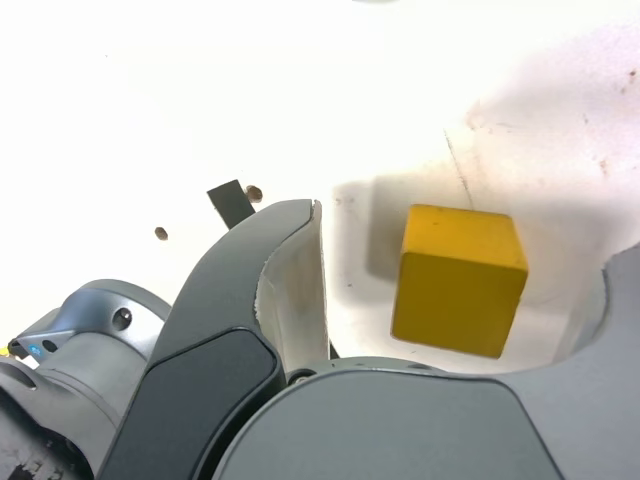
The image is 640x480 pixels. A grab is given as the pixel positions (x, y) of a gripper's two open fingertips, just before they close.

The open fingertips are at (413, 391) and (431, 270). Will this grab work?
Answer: No

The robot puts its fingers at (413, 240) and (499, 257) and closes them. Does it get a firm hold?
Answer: No

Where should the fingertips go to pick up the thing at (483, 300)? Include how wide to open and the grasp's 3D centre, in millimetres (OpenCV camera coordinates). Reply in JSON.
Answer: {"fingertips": [[375, 251], [533, 275]], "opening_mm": 64, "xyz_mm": [56, 9, 162]}

